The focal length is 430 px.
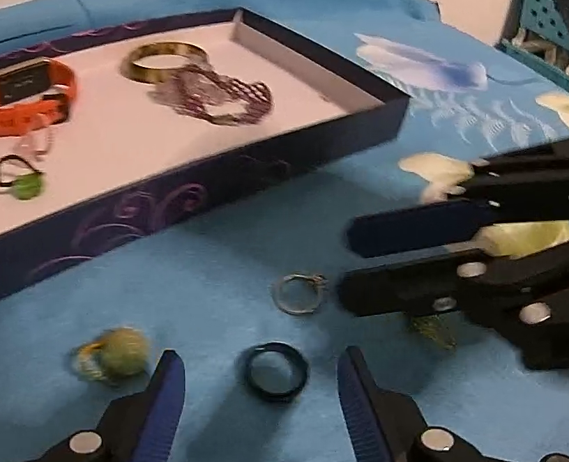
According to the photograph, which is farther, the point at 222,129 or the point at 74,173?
the point at 222,129

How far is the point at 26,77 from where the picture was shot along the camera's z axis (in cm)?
23.3

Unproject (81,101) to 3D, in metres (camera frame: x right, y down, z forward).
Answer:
(-0.128, -0.085, 0.245)

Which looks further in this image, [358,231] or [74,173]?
[74,173]

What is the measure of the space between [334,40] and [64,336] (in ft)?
1.19

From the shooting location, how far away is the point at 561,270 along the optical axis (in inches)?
4.05

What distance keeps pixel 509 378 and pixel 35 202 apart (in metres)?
0.22

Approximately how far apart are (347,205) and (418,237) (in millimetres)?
55

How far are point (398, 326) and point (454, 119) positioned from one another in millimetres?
212

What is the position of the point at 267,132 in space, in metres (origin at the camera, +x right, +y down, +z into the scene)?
(-0.010, -0.058, 0.247)

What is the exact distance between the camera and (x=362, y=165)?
0.24 meters

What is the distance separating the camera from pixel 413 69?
0.36 m

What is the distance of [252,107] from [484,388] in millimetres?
197

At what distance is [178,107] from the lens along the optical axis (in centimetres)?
25.3

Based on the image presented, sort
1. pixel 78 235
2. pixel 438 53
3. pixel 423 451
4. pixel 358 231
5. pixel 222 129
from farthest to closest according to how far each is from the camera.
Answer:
pixel 438 53, pixel 222 129, pixel 358 231, pixel 78 235, pixel 423 451

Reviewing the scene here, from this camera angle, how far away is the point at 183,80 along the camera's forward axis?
0.807ft

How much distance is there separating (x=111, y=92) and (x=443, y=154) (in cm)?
22.2

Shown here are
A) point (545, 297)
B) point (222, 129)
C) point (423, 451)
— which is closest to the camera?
point (423, 451)

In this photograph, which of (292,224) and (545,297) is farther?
(292,224)

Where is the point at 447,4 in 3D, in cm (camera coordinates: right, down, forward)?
(30.8, -42.4, 68.2)

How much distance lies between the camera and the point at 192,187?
175 mm

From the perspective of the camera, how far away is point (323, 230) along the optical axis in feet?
0.65

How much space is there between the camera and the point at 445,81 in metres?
0.36
